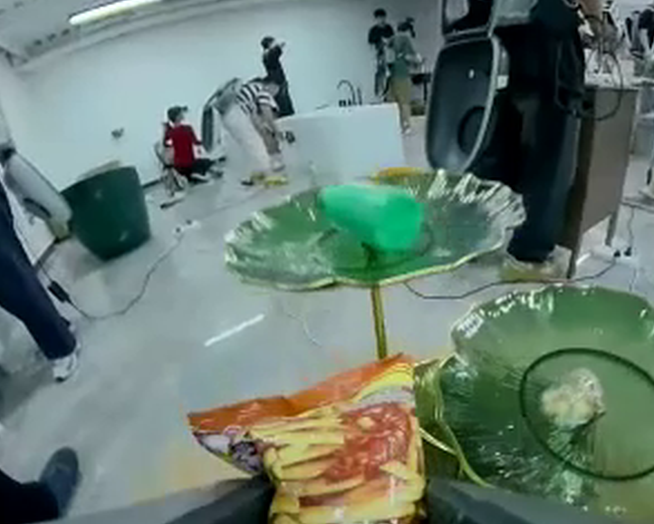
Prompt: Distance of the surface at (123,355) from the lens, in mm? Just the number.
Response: 1379

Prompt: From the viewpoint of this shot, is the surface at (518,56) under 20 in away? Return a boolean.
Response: false

